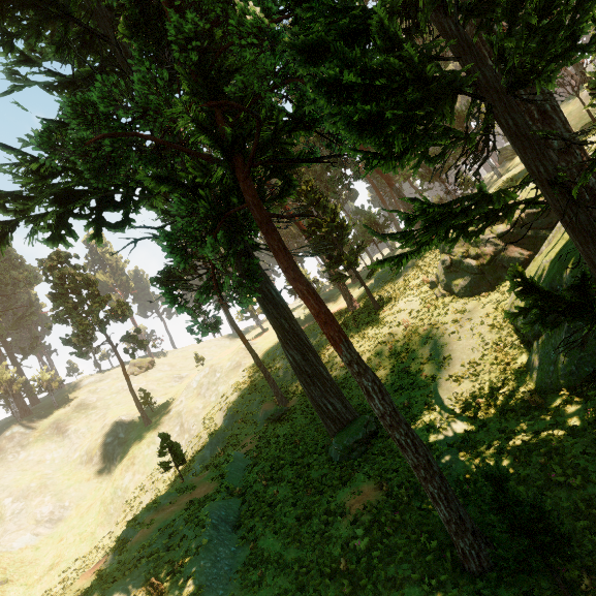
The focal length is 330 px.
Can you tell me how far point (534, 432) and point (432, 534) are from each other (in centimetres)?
530

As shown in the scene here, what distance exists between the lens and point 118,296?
7998cm

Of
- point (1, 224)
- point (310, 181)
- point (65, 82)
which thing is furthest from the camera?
point (310, 181)

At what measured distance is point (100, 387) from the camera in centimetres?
6000

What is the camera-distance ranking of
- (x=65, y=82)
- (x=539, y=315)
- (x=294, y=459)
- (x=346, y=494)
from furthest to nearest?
(x=65, y=82), (x=294, y=459), (x=346, y=494), (x=539, y=315)

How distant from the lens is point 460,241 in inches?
859

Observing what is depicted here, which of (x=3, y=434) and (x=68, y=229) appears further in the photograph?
(x=3, y=434)

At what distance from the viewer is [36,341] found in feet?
218

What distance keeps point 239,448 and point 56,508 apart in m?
25.2

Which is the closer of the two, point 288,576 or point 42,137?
point 42,137

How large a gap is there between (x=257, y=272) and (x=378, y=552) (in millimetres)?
10799

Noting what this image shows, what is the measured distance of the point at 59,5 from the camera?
733 inches

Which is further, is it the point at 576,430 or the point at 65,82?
the point at 65,82

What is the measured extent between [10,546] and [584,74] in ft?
206

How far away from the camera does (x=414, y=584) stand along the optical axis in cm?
955

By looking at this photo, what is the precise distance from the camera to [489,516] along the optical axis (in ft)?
34.1

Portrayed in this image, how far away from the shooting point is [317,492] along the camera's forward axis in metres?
15.5

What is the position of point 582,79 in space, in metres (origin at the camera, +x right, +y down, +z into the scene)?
(23.37, -17.93, 27.29)

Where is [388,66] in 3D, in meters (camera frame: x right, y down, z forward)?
(1.92, -4.84, 7.06)

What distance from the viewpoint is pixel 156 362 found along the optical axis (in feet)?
232

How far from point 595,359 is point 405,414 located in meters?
8.31

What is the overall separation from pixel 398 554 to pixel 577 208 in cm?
1118

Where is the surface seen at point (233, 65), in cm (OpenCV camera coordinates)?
(-219, -798, 1169)
